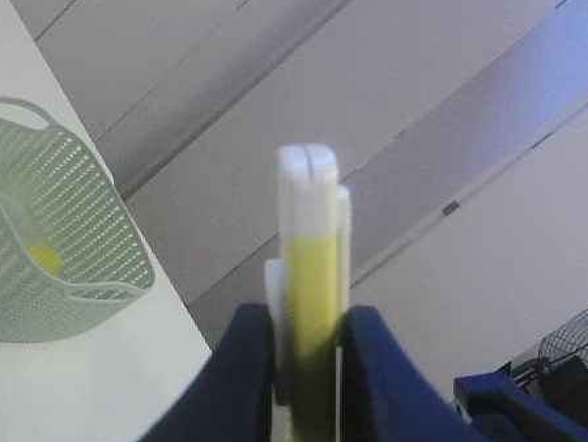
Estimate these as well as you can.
Find the real distance, not the image one, between the slim yellow knife @ (314, 285) and the spot at (379, 247). Reply in plain English. The slim yellow knife @ (314, 285) and the spot at (379, 247) sit about 1.66 m from each other.
Find the real distance, not the image one, between the spot at (448, 64) and the spot at (497, 12). Reply in plain English. The spot at (448, 64) and the spot at (497, 12) sit about 0.20 m from each other.
Find the real distance, not the image one, between the spot at (430, 68) and the spot at (571, 241). Reply in plain English. The spot at (430, 68) and the spot at (571, 241) sit about 0.65 m from each other.
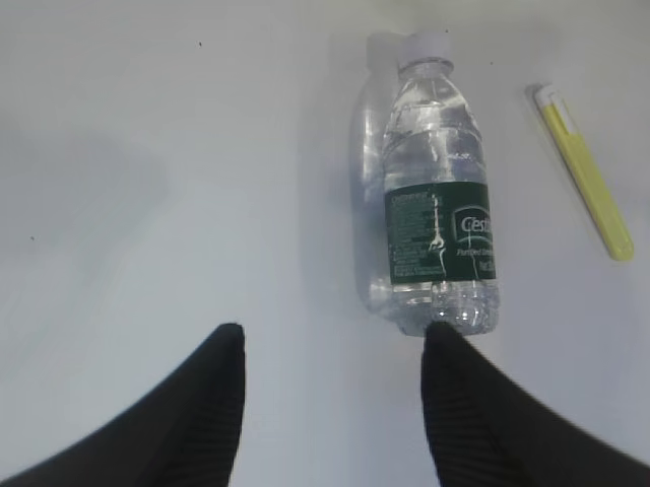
Find the real distance, not the image one, between the spot at (204, 414) and the fallen bottle @ (437, 203). Reply in plain English. The spot at (204, 414) and the fallen bottle @ (437, 203) sit about 0.20 m from each other.
Find the real distance, not the image one, between the spot at (205, 44) and the spot at (53, 279). Reply in plain English. The spot at (205, 44) and the spot at (53, 279) sit about 0.17 m from each other.
Find the real distance, not the image one, between the spot at (556, 356) and the spot at (206, 304). Reply in plain English. The spot at (556, 356) and the spot at (206, 304) sit about 0.22 m from each other.
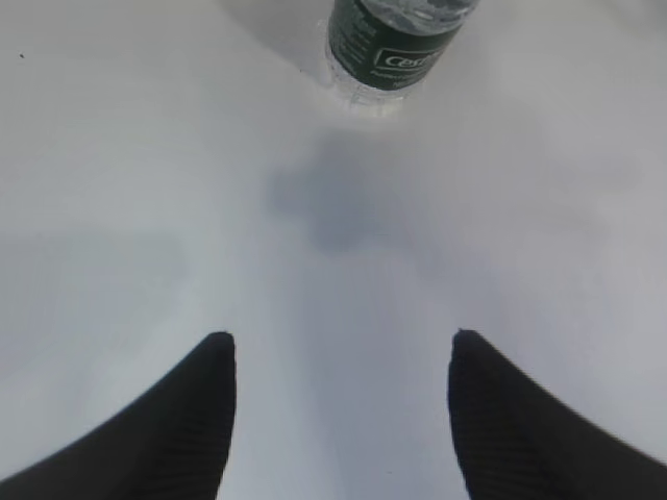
Find the real distance, not the image one, between the spot at (505, 195) and the bottle @ (393, 46). Reply in plain English. The spot at (505, 195) and the bottle @ (393, 46) sit about 0.11 m from each other.
Find the real distance, not the image one, between the spot at (243, 198) and the spot at (349, 105). Reply in plain English. The spot at (243, 198) and the spot at (349, 105) sit about 0.07 m from each other.
Find the real distance, not the image one, between the spot at (315, 39) and the spot at (365, 468). Reply in plain English. The spot at (315, 39) and the spot at (365, 468) sit about 0.21 m from each other.
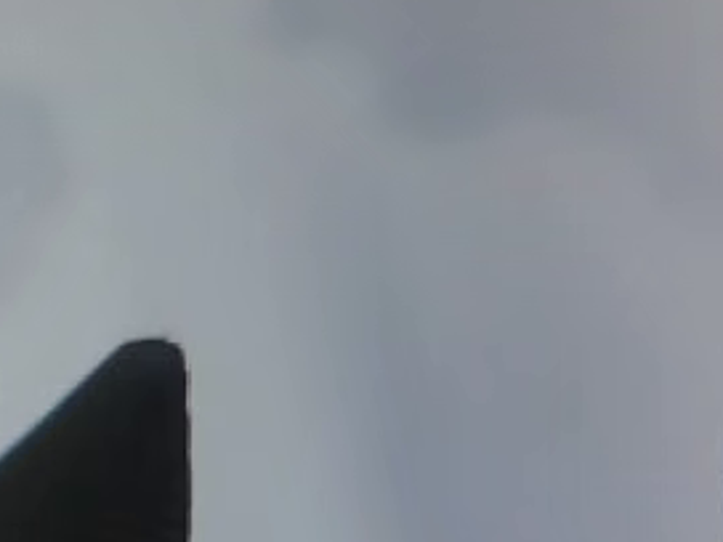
Find the real distance, not the image one, between the spot at (97, 179) and the spot at (309, 118). Reply in plain English. The spot at (97, 179) and the spot at (309, 118) sit about 0.04 m from each other.
Find the real distance, not the image one, between the spot at (620, 237) and the spot at (1, 83). Reply in plain English. The spot at (620, 237) and the spot at (1, 83) sit about 0.12 m from each other.
Find the real distance, not the image one, between the spot at (322, 437) and the spot at (35, 389). Reply in plain English. The spot at (322, 437) and the spot at (35, 389) sit about 0.05 m from each other.
